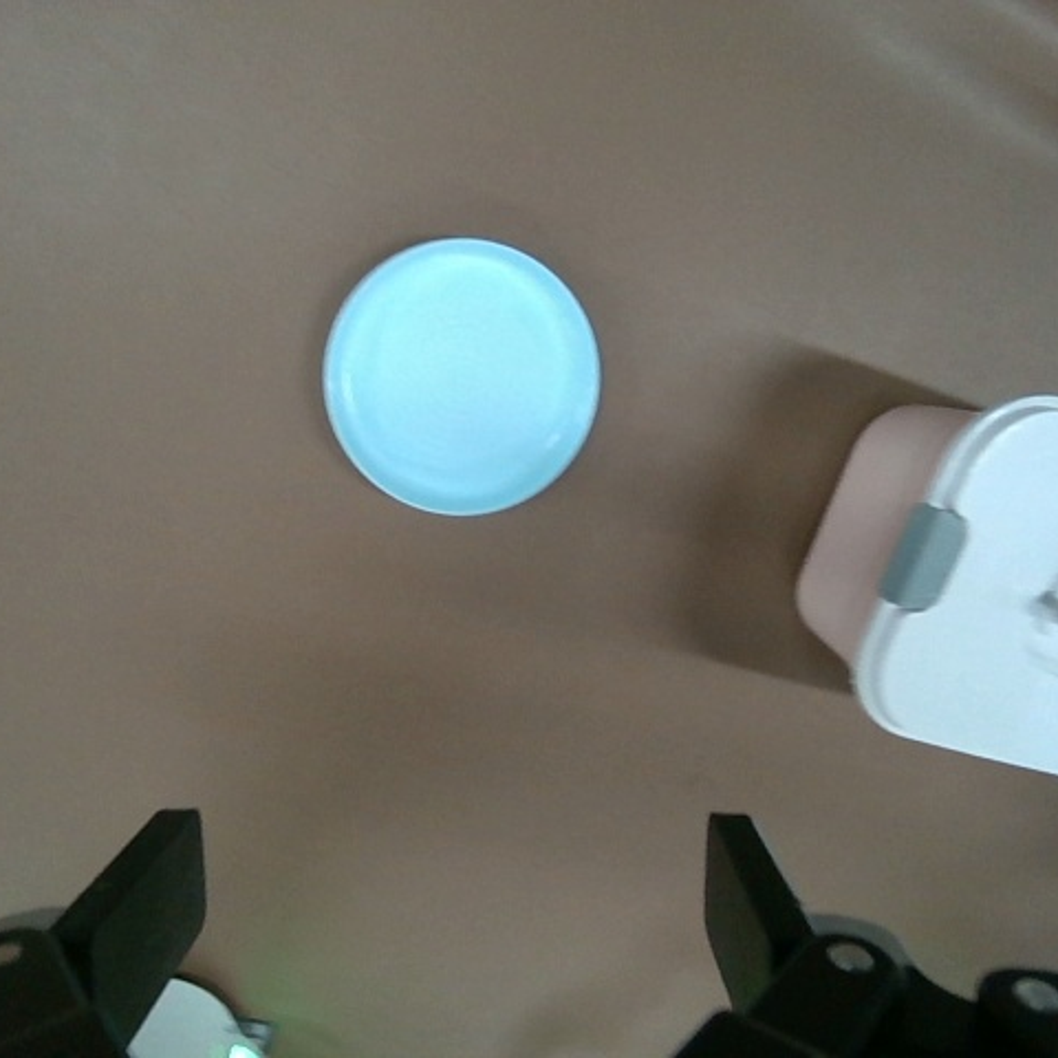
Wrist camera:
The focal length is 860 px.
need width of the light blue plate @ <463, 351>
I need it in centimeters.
I'd say 18.7 centimeters.
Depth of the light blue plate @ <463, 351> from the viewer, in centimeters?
The depth is 58.8 centimeters.
